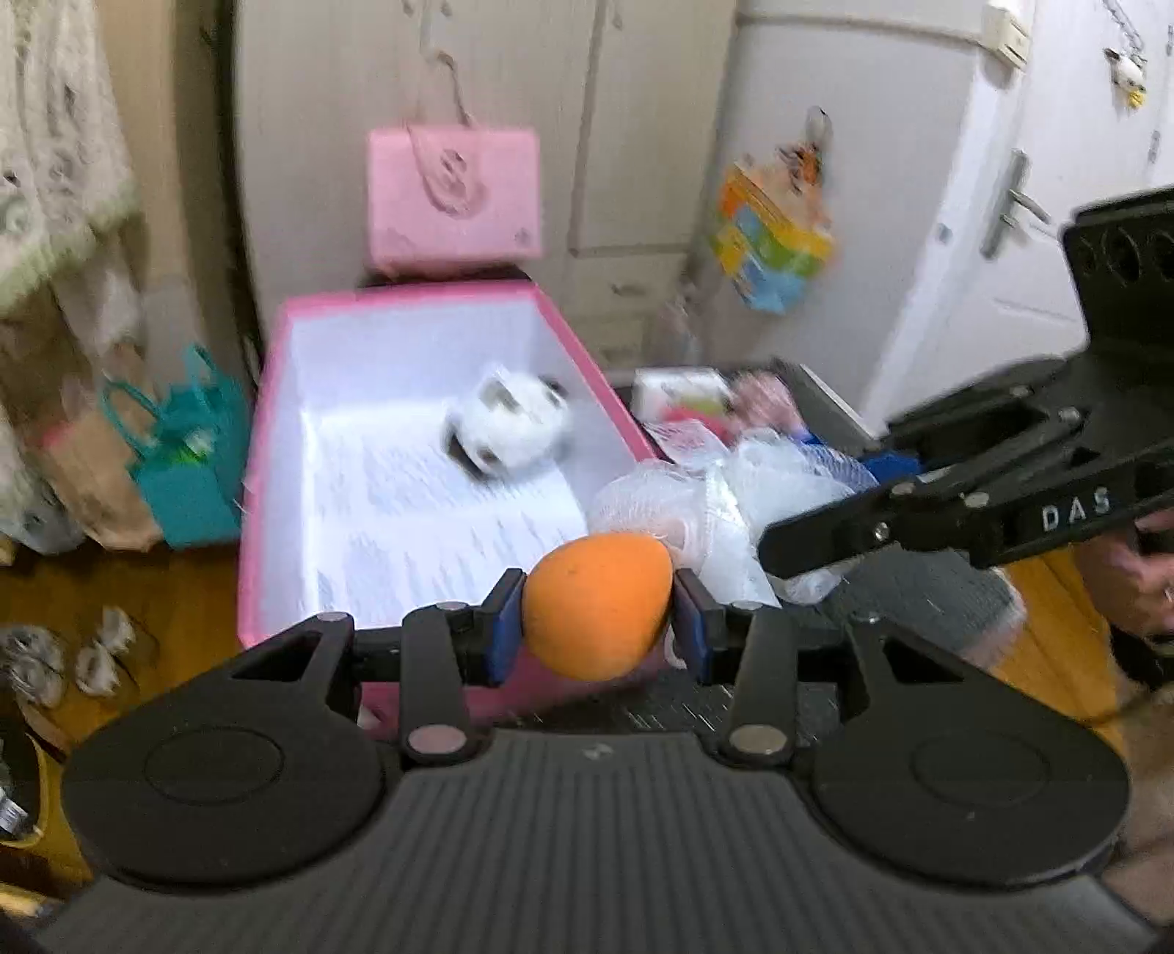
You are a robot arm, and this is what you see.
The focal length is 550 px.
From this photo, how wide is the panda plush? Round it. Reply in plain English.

8 cm, roughly.

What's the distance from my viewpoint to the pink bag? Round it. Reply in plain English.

Estimated at 89 cm.

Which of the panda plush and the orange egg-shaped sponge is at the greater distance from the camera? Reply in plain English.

The panda plush.

